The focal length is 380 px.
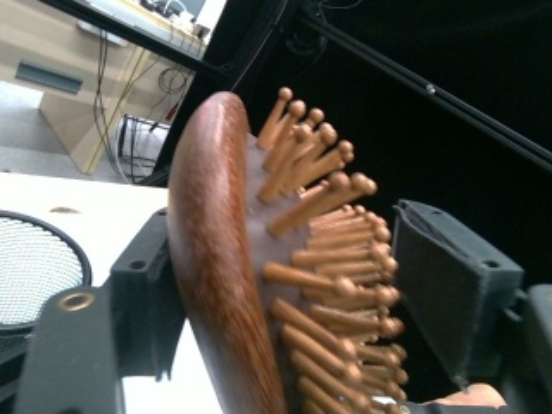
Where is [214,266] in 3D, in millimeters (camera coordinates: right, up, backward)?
(-11, -10, -65)

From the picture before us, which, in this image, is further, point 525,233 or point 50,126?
point 50,126

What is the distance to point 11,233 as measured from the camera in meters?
0.21

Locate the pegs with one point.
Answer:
(323, 285)

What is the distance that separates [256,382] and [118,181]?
5.811 feet

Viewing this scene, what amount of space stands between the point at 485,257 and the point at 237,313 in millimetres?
52

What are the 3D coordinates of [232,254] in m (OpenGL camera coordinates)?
(-0.008, -0.008, -0.065)

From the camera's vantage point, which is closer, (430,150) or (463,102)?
(463,102)

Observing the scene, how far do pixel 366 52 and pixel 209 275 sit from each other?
124.9cm

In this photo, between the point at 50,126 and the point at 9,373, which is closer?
the point at 9,373

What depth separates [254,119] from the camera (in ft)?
4.89

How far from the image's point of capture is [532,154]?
96.4cm

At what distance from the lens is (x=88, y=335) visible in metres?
0.06

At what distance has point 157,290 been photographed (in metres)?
0.07

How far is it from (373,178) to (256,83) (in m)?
0.56

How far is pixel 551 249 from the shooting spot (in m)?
0.97

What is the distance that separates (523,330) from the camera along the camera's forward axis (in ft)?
0.23

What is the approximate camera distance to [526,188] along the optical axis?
98.8cm
